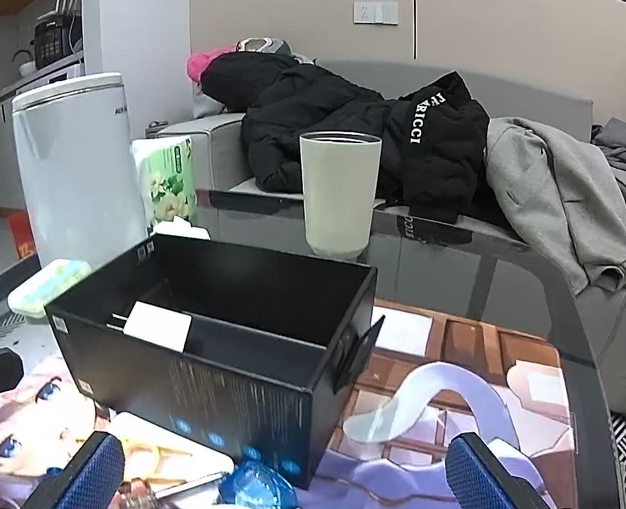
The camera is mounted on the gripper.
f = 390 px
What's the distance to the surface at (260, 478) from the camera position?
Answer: 0.167 m
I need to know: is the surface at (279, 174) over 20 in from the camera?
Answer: Yes
